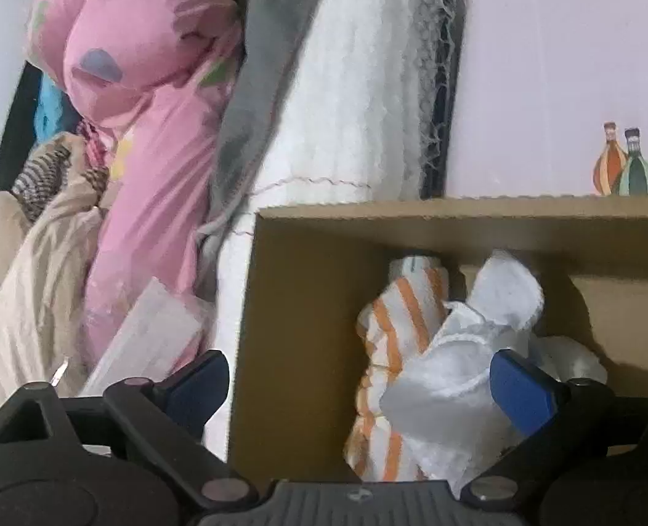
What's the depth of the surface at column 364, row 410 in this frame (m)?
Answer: about 0.231 m
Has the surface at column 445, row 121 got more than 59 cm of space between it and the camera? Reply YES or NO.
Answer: NO
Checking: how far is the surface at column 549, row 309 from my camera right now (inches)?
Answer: about 7.9 in
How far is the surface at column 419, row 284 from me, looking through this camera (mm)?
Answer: about 225 mm
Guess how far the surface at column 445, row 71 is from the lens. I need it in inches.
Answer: about 11.2 in
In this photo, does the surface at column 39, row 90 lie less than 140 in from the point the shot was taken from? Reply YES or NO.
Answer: YES
